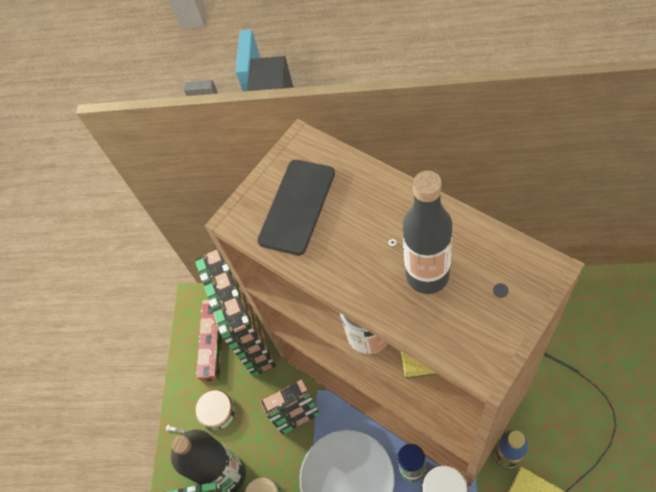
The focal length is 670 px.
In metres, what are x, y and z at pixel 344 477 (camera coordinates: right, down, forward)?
(0.034, 0.490, 1.417)

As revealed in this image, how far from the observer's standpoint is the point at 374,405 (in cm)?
146.9

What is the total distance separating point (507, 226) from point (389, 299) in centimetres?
19.9

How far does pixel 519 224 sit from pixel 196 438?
87.5 cm

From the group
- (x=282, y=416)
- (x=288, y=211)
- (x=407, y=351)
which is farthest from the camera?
(x=282, y=416)

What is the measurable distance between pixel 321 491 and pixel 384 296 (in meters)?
0.66

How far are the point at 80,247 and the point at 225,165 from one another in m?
1.61

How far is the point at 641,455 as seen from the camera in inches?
53.74

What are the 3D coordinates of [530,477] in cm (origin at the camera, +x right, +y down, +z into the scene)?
(40.8, 46.7, 134.7)

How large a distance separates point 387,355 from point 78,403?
1726 mm

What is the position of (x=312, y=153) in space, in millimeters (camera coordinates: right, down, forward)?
(-24, -145, 1053)

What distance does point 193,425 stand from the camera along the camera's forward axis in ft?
4.99

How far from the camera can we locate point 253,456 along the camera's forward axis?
146.9 centimetres

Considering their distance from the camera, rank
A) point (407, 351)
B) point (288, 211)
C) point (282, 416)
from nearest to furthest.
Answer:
1. point (407, 351)
2. point (288, 211)
3. point (282, 416)

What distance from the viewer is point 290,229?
0.98 metres

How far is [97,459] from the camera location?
2336mm

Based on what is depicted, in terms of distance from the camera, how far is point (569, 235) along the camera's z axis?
1.62 meters

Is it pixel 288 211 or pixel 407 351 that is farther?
pixel 288 211

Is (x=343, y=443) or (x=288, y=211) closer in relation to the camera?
(x=288, y=211)

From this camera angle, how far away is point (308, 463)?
4.632 feet

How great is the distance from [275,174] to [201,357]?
66.7 centimetres

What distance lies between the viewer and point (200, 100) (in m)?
1.22
